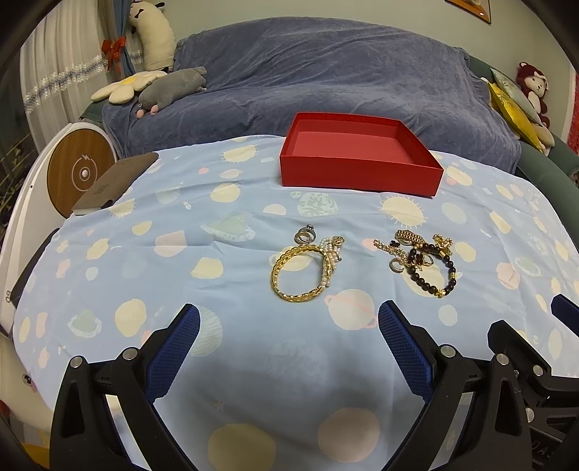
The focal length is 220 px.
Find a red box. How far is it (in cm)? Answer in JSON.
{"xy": [328, 149], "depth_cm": 39.8}
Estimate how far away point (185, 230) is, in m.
0.258
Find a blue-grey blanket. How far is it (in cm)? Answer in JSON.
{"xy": [272, 69], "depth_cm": 95.2}
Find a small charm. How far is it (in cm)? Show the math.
Position in the image: (330, 246)
Endpoints: (282, 254), (331, 276)
Size in the image = √((331 - 282)² + (276 - 254)²) = 54 px
True size ≈ 5.4 cm
Distance = focal length × true size / size in the image = 220 × 5.4 / 54 = 22.0 cm
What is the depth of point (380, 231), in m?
0.251
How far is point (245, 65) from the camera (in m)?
0.986
